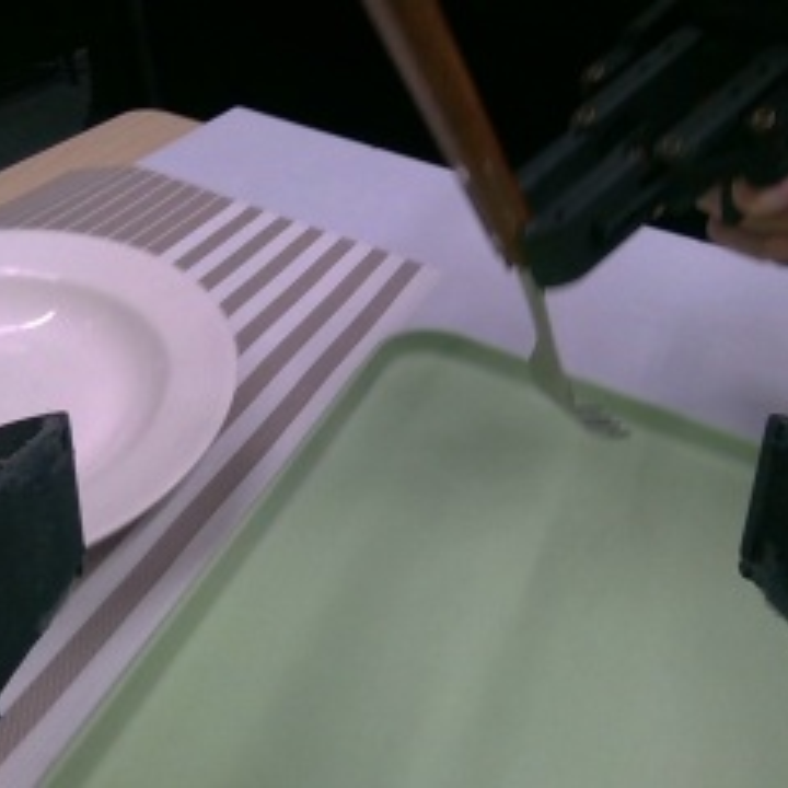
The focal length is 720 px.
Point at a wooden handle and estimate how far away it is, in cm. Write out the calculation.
Position in the image: (477, 155)
Opposite edges: (434, 138), (484, 113)
Size in the image = √((484 - 434)² + (138 - 113)²) = 56 px
Real size ≈ 1.3 cm
Depth = focal length · real size / size in the image = 720 · 1.3 / 56 = 16.7 cm
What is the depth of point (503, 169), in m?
0.18
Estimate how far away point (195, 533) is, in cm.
27.9
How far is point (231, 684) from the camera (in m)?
0.23
